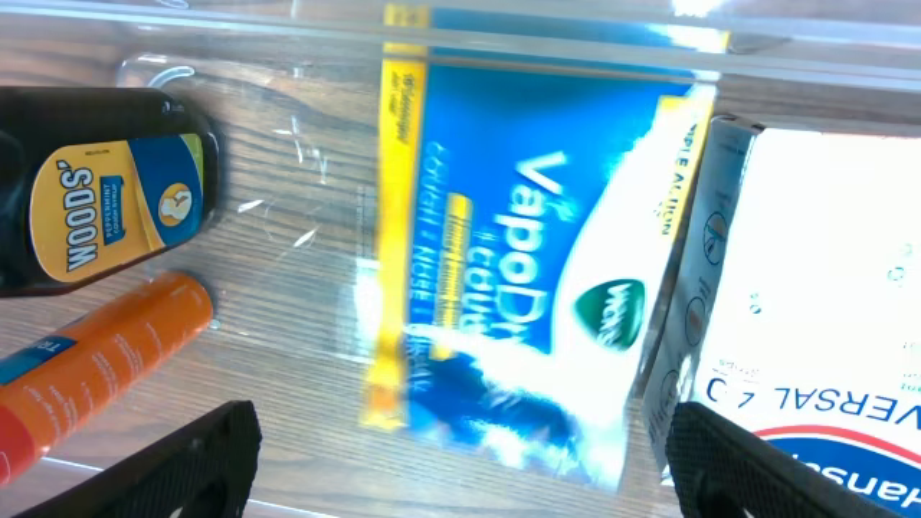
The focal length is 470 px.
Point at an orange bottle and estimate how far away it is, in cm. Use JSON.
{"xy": [100, 366], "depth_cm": 13.9}
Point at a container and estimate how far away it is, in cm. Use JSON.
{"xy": [544, 41], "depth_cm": 14.2}
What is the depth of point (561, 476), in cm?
19.7
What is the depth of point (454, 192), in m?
0.123
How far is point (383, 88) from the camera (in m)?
0.117
